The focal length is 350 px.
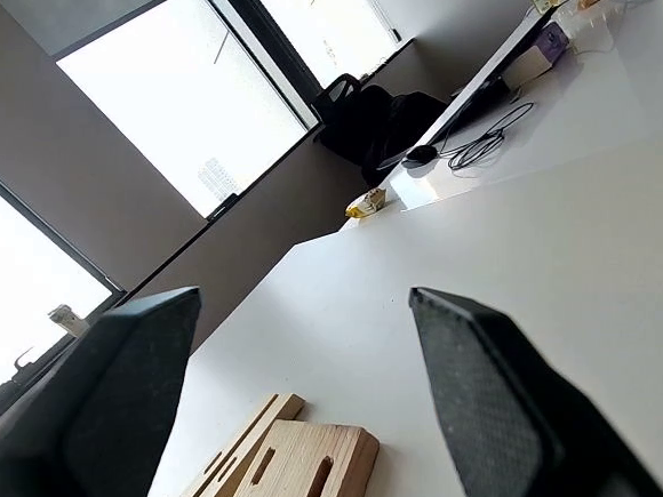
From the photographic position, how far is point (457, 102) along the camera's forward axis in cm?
110.6

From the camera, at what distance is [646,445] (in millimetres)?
186

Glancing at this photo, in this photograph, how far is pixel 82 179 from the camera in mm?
1334

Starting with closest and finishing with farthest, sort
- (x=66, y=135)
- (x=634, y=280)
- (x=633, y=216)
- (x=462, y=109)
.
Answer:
(x=634, y=280) < (x=633, y=216) < (x=462, y=109) < (x=66, y=135)

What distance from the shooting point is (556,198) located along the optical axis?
0.41 meters

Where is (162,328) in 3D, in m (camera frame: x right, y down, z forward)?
(-0.039, 0.018, 0.077)

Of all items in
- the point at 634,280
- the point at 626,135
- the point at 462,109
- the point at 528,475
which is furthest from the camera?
the point at 462,109

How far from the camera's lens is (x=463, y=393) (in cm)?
7.3

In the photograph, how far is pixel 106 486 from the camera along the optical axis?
0.06m

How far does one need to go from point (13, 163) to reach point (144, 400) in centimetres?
165.7

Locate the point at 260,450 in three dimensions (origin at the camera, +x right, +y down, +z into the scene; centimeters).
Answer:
(-7.6, 21.5, 35.0)

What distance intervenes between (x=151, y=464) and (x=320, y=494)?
0.26m

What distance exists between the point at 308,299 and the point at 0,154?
1357 mm

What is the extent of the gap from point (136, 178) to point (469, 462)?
1.62m

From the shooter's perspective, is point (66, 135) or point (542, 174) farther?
point (66, 135)

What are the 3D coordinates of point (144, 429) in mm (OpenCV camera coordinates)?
(-39, 38, 68)

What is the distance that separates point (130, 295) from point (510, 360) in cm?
155.2

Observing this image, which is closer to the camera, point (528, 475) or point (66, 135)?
point (528, 475)

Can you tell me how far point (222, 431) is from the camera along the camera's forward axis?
48.3 cm

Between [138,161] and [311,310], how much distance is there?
1.22m

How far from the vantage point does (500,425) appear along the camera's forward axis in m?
0.06

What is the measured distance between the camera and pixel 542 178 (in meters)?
0.46

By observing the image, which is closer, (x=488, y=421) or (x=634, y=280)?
(x=488, y=421)
